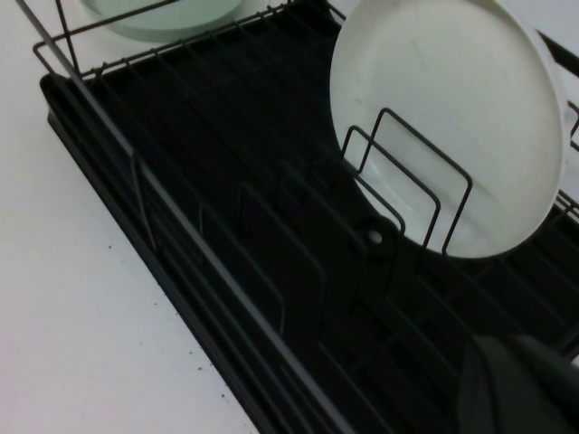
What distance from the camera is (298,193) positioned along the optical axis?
1.340 ft

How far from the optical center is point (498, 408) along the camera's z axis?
0.284ft

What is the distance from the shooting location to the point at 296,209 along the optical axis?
15.78 inches

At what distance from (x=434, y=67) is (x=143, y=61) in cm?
23.8

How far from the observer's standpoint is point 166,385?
0.333 m

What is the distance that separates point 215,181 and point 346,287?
0.125 m

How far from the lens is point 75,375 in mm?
330

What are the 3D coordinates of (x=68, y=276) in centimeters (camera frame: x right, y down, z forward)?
(-14.1, 3.5, 36.1)

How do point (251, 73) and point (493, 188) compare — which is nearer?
point (493, 188)

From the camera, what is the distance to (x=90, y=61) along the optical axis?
0.459 meters

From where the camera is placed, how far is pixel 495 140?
0.325 metres

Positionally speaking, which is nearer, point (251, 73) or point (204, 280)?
point (204, 280)

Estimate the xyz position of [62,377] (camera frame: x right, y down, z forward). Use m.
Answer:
(-0.131, 0.093, 0.329)

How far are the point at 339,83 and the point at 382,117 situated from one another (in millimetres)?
40

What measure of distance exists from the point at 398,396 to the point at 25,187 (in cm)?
29.2

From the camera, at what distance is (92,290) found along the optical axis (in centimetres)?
35.9

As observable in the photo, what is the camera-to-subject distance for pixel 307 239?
0.389 metres

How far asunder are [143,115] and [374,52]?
0.183 meters

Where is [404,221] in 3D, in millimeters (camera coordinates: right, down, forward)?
(88, -1, 389)

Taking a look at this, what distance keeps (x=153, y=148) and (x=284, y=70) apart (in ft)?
0.458
